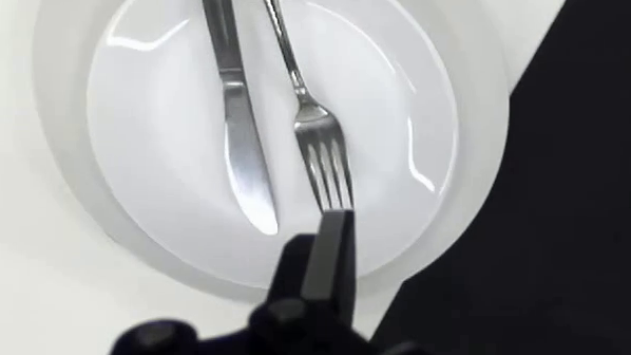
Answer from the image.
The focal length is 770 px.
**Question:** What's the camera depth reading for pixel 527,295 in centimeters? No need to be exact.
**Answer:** 44

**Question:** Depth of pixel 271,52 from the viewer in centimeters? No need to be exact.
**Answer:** 39

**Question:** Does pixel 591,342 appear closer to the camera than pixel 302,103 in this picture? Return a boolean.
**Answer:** false

